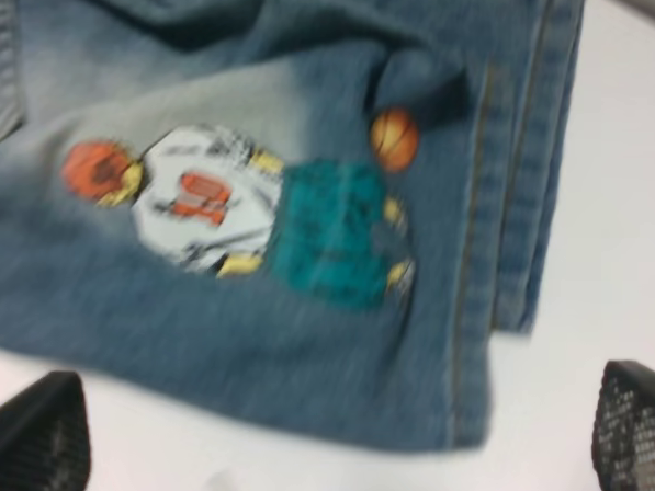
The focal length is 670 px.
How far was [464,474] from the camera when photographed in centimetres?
31.2

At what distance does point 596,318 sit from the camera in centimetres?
32.6

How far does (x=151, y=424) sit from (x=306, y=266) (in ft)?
0.34

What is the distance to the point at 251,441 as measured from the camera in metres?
0.30

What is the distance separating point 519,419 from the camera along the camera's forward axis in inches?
12.48

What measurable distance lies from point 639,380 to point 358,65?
8.06 inches

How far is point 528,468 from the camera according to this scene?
316 mm

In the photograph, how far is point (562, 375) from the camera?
321mm

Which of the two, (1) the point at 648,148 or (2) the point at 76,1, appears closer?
(2) the point at 76,1

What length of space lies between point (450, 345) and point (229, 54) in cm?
16.1

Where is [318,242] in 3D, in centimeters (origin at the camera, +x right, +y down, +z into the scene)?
(-0.4, -0.1, 27.2)

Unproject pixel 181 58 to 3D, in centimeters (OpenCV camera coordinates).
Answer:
(-6.3, -8.1, 29.1)

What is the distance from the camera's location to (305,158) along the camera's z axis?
27.6cm

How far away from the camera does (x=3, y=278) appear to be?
256mm

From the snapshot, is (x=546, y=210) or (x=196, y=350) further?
(x=546, y=210)

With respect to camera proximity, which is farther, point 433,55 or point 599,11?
point 599,11

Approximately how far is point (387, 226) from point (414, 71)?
0.218ft

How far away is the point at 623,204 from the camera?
1.091ft

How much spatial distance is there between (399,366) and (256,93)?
13.2 centimetres

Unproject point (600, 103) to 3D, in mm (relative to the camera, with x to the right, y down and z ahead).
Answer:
(136, -71, 336)

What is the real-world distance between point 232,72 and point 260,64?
2.0 cm
